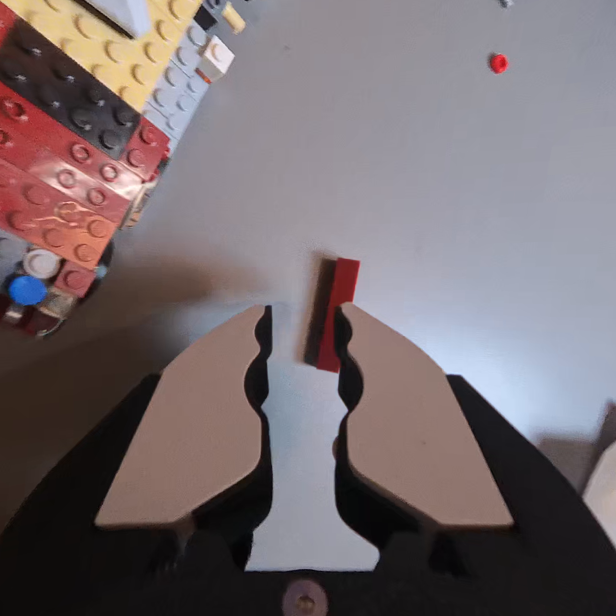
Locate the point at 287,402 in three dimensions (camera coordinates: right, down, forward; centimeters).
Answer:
(-0.9, 4.2, 16.6)

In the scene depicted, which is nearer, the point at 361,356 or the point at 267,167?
the point at 361,356

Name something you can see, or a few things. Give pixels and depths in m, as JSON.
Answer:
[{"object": "red round stud", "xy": [497, 63], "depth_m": 0.201}, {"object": "long dark red plate", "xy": [342, 286], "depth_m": 0.167}, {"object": "grey table", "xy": [492, 197], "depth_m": 0.205}]

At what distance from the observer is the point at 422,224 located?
0.190 meters

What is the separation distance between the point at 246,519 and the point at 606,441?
0.856ft

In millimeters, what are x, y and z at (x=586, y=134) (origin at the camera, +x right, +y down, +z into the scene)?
(157, -97, 228)

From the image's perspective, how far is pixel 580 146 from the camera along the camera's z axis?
8.89 inches

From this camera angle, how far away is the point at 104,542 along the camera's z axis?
5.7cm

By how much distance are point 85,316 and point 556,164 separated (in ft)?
0.807

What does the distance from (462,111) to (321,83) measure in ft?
0.245

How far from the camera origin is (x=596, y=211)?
23.1cm

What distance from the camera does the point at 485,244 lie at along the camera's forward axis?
0.203 meters

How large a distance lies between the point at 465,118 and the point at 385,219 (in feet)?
0.225

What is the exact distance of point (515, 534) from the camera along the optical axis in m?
0.059

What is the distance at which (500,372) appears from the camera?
0.207 meters

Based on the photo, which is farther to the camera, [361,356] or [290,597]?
[361,356]

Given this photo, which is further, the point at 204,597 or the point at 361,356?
the point at 361,356

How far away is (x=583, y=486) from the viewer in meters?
0.229
